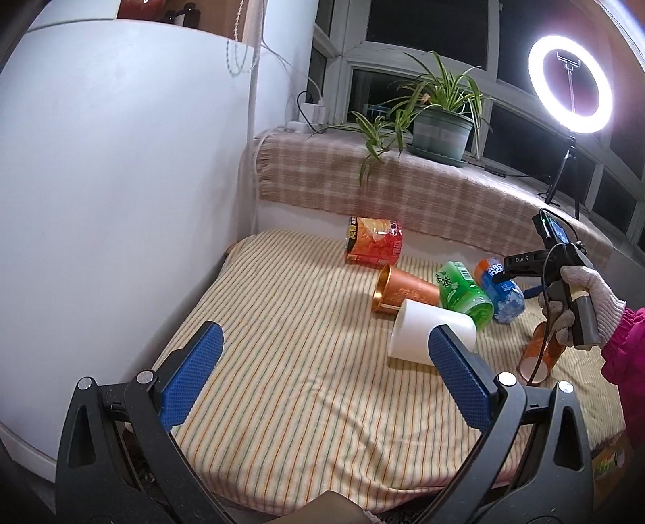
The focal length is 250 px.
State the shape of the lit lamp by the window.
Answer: A ring
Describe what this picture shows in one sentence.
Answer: A gripper with blue pads faces several cups and other containers lying on a striped cloth, while a gloved hand holds a black device at the right and a potted plant and a lit lamp stand by the windows.
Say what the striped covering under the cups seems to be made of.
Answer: Fabric
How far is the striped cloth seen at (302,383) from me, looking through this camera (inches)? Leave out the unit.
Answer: 9.7
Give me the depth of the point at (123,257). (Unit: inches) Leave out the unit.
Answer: 9.3
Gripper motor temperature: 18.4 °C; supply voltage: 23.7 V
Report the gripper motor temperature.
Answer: 18.4 °C
